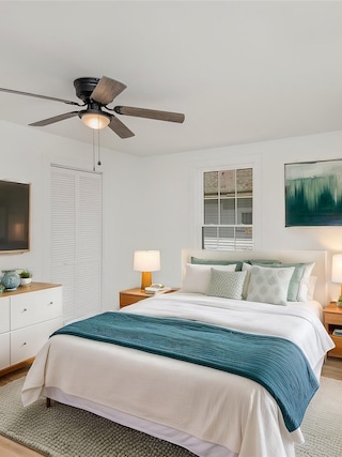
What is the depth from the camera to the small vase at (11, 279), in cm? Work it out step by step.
Edges: (10, 269), (10, 290)
True span parallel to the image plane ≈ 20.9 cm
Span in the image = 290 - 269 = 21 px
Focal length ≈ 330 px
Distance = focal length * true span / span in the image = 330 * 20.9 / 21 = 328.4 cm
